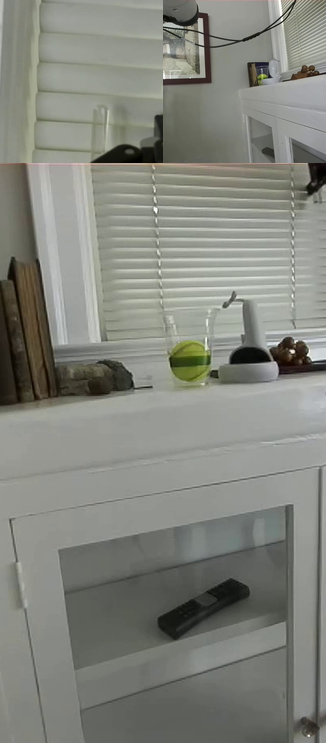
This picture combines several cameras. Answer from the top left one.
As far as I can tell, pixel (140, 118) is 0.169 meters from the camera.
Along the camera's viewing axis, pixel (79, 22) is 0.176 meters out.
Taking depth into account, pixel (85, 37) and pixel (90, 32) are 0.004 meters apart.
